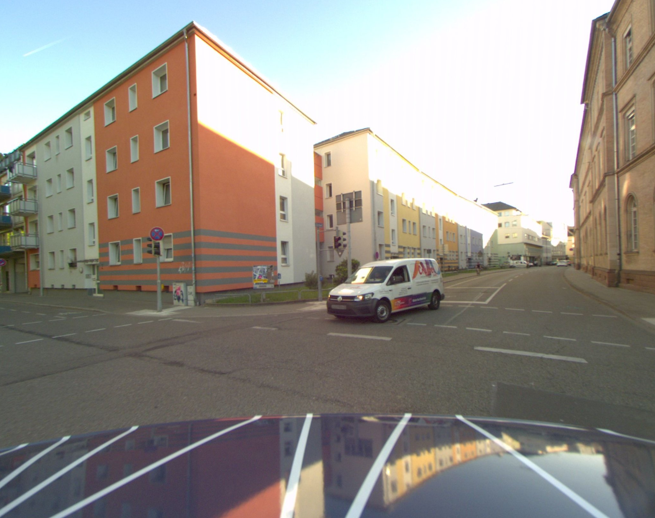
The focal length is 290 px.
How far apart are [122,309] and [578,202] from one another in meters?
56.8

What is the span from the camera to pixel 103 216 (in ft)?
55.1

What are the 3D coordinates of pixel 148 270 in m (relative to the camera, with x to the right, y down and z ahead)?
(-9.33, 0.61, 14.53)

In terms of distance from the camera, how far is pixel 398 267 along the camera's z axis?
916 centimetres

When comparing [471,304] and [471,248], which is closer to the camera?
[471,304]

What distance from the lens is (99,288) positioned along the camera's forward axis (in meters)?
18.4

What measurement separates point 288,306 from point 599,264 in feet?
74.9

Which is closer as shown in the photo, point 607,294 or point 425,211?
point 607,294

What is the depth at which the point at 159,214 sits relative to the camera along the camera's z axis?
14.0 m

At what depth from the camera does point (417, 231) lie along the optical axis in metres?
33.1

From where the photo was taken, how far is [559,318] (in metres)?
9.02

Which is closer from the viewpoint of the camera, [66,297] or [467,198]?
[66,297]

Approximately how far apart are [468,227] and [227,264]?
47.4 m

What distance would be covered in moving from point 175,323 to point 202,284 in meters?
3.10

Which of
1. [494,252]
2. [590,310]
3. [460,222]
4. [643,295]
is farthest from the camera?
[494,252]

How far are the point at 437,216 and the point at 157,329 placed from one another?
37.2 m

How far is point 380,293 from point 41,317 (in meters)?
14.4

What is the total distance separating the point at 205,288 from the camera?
12.6 m

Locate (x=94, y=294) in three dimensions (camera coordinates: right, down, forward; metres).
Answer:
(-15.65, 2.36, 18.47)

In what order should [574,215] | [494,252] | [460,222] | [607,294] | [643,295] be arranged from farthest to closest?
[494,252], [574,215], [460,222], [607,294], [643,295]

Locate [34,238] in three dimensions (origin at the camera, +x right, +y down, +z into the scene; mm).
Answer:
(-23066, -1590, 21547)

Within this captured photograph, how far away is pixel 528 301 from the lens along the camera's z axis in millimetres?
12582

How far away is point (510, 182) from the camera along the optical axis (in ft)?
92.3
